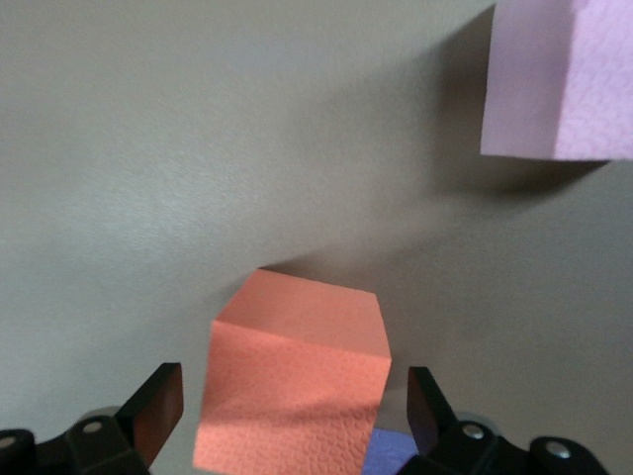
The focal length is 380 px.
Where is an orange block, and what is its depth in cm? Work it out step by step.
Location: (300, 358)
Endpoints: (208, 367), (383, 391)
Apparent size = sqrt((383 - 208)^2 + (391 - 367)^2) = 177 px
True size ≈ 5.8 cm
Depth = focal length * true size / apparent size = 380 * 5.8 / 177 = 12.5 cm
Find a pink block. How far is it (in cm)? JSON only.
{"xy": [559, 98], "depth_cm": 10.3}
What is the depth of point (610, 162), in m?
0.162
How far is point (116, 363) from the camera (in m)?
0.201
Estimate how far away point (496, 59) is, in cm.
14.9
